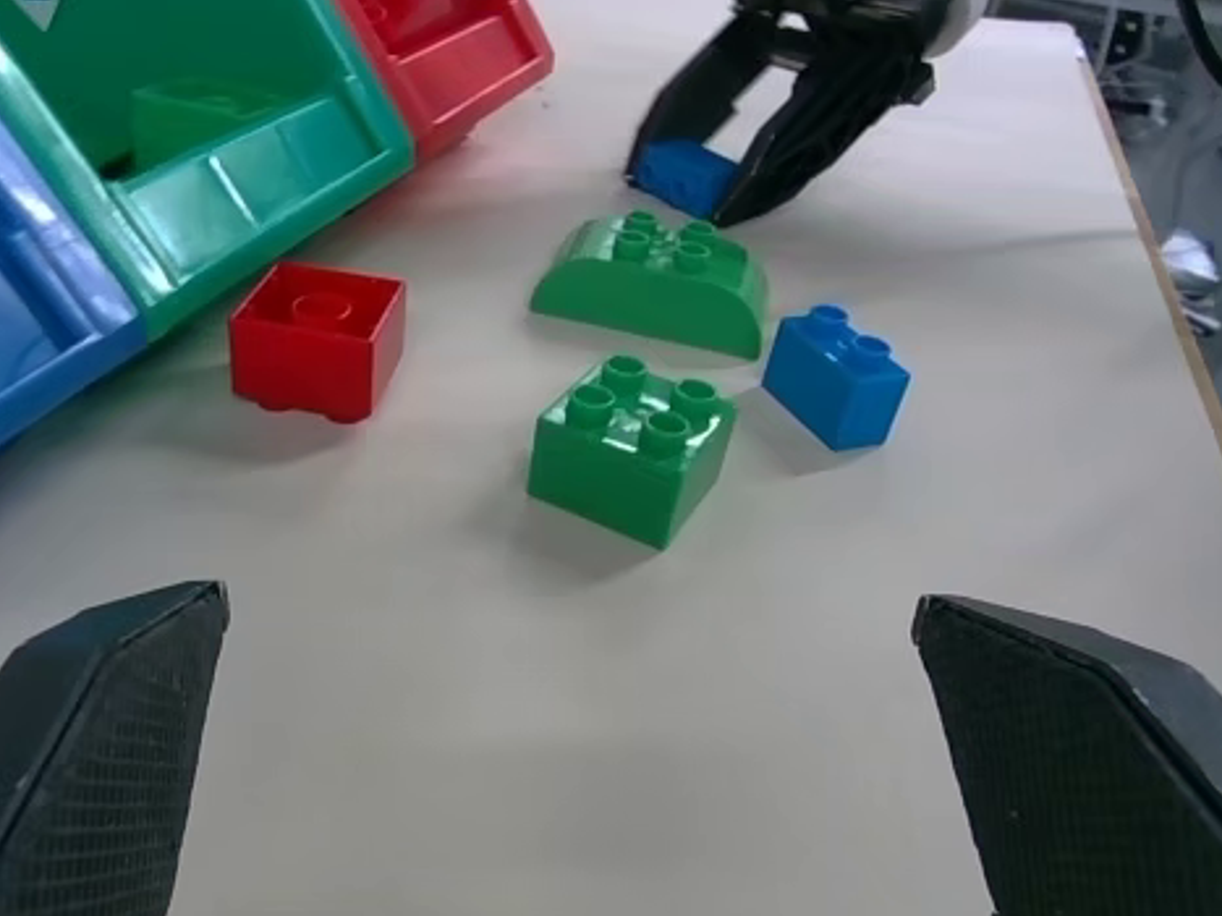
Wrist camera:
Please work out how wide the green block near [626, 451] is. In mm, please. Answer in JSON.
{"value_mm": 38}
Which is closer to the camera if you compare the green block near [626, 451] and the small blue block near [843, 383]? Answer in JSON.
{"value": "green block"}
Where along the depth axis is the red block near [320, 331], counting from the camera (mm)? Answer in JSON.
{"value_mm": 227}
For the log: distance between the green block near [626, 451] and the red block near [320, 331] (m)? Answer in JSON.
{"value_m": 0.075}
